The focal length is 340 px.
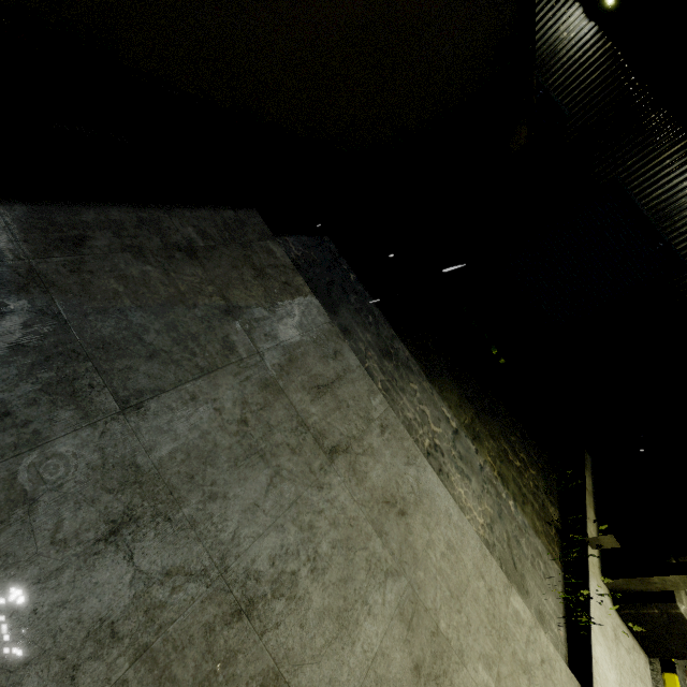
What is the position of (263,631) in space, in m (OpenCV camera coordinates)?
(-0.51, 1.84, 2.20)

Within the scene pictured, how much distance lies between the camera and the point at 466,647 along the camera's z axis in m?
3.14

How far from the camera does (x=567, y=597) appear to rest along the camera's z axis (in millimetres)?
5281

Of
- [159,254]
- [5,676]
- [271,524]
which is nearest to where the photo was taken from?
[5,676]

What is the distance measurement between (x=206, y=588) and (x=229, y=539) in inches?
11.4

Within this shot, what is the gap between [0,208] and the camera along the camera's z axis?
2434 mm

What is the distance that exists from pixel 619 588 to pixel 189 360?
7.82 meters

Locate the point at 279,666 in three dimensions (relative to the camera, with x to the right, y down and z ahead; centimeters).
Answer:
(-40, 203, 216)

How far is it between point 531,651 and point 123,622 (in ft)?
13.4

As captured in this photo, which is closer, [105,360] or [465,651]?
[105,360]

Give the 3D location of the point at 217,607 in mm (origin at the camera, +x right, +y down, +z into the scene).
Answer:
(-772, 1614, 2104)

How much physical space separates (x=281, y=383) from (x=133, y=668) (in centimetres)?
205

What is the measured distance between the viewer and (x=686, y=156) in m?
8.02

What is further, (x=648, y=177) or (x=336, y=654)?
(x=648, y=177)

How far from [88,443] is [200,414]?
705 millimetres

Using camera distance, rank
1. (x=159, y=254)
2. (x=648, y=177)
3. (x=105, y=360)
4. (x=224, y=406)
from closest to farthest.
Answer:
1. (x=105, y=360)
2. (x=224, y=406)
3. (x=159, y=254)
4. (x=648, y=177)

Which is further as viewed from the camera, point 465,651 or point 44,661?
point 465,651

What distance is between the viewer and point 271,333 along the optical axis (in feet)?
11.5

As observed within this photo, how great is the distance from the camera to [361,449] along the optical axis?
139 inches

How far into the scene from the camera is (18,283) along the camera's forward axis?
7.47ft

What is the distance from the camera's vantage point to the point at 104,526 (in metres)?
1.95

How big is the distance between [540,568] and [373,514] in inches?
172

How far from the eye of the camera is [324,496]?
297 centimetres
